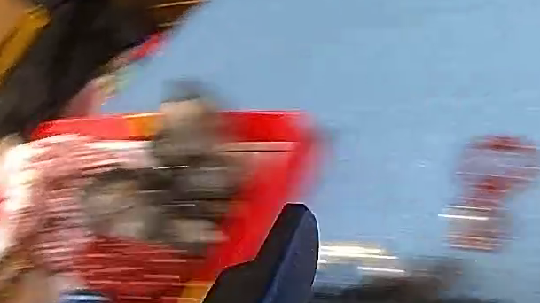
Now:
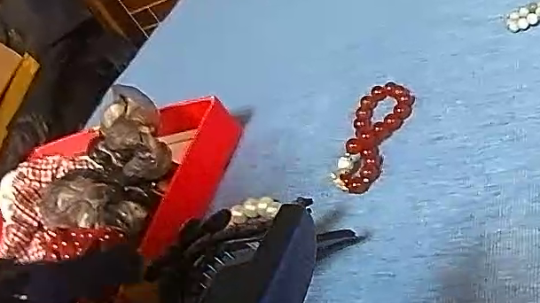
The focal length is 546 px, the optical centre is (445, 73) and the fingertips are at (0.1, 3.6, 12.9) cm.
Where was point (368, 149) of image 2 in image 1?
[489, 205]
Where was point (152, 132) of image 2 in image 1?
[217, 139]
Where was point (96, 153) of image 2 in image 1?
[149, 154]
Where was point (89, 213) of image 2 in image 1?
[140, 223]
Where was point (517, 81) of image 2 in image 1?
out of view
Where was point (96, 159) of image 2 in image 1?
[149, 160]
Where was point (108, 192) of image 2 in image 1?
[164, 202]
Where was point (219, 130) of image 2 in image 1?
[301, 151]
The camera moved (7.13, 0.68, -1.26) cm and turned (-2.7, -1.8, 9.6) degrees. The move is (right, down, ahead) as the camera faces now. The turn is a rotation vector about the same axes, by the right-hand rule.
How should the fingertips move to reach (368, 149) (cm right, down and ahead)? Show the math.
In image 1: (489, 205)
Lens distortion: small
Corrected for the turn = (489, 205) rotated by (2.7, 1.8, -9.6) degrees = (525, 168)
Disparity in x = 525 − 368 = 157 px
Pixels from centre = 525 − 445 = 80 px
Depth = (focal length × move right − pixels from centre × move ahead) / disparity = (546 × 7.13 − 80 × (-1.26)) / 157 = (3892.98 − (-100.8)) / 157 = 3993.78 / 157 = 25.4 cm
Right of the camera = (x − centre x) × depth / focal length = (368 − 445) × 25.4 / 546 = -3.6 cm
Down from the camera = (y − centre y) × depth / focal length = (149 − 73) × 25.4 / 546 = 3.5 cm
From the fingertips = (right, down, depth) − fingertips = (-3.6, 3.5, 25.4) − (0.1, 3.6, 12.9) = (-3.7, -0.1, 12.5) cm
Is that point where the fingertips would close? no
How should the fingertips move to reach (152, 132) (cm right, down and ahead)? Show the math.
In image 1: (217, 139)
Lens distortion: too large to triangulate
Depth ≈ 28.1 cm
Right of the camera ≈ -16.9 cm
Down from the camera ≈ 3.4 cm
From the fingertips = (right, down, depth) − fingertips = (-16.9, 3.4, 28.1) − (0.1, 3.6, 12.9) = (-17.0, -0.2, 15.2) cm
Is that point where the fingertips would close? no
